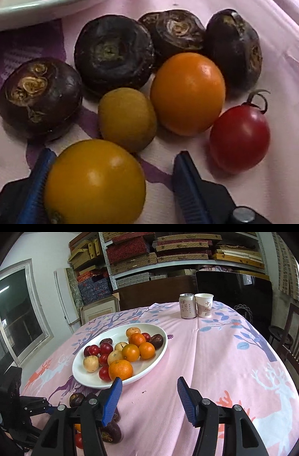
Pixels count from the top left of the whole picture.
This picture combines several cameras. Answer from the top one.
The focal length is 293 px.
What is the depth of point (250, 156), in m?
0.11
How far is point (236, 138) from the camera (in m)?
0.12
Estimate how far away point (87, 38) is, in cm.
14.5
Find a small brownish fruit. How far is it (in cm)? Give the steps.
Location: (127, 118)
Edges: (99, 103), (156, 132)
Span in the image = √((156 − 99)² + (132 − 103)²) = 64 px
Physical span ≈ 2.7 cm
Depth = focal length × physical span ÷ span in the image = 293 × 2.7 ÷ 64 = 12.4 cm
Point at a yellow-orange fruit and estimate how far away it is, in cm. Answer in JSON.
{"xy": [95, 190], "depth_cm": 9.2}
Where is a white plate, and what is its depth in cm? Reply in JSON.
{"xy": [4, 11], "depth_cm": 12.7}
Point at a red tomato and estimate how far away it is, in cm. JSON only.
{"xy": [240, 138], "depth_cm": 11.5}
